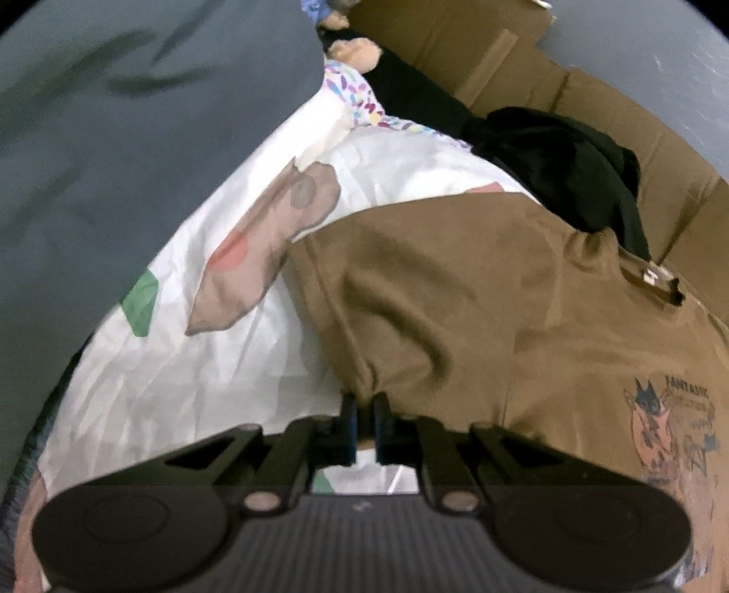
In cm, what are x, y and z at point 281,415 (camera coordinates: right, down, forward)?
(-5.2, 6.0, 20.9)

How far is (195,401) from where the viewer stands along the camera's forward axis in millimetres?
205

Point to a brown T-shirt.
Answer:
(478, 292)

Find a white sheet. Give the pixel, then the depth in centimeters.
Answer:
(218, 365), 22.1 centimeters

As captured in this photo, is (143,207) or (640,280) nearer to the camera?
(143,207)

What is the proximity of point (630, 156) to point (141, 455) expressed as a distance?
0.639 metres

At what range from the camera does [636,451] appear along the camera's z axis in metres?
0.205

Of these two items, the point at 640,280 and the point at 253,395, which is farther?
the point at 640,280

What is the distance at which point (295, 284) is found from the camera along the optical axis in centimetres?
23.8

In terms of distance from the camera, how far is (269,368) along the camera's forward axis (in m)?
0.225

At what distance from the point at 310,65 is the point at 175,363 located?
0.265 meters

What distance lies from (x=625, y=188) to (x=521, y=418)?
372 millimetres

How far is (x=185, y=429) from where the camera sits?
19.4 cm

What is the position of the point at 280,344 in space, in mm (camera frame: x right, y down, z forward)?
(-57, 16, 233)

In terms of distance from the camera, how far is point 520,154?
0.353 meters

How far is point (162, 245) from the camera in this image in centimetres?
22.1

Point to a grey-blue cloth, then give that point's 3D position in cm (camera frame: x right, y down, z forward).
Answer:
(114, 137), at (-14.1, -10.5, 13.2)

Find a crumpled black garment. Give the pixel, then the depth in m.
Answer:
[560,178], 0.333 m

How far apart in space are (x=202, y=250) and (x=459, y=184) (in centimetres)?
22.3

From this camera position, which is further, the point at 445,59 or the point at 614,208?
the point at 445,59

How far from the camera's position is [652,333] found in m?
0.283
